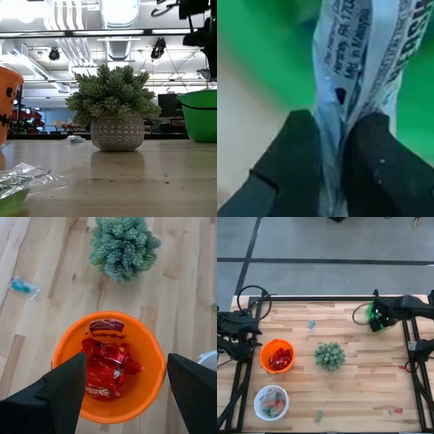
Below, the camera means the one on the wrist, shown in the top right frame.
- the spot at pixel (272, 179) depth estimate (centimetres): 8
- the spot at pixel (430, 110) distance from lens (centimetres): 16
- viewer distance to the spot at pixel (401, 131) (centimetres): 15
- viewer distance to the spot at pixel (231, 42) (centimetres): 14
- more distant of the spot at pixel (335, 186) / the spot at pixel (292, 9): spot at pixel (292, 9)
- the spot at pixel (252, 125) camera range (centimetres): 28
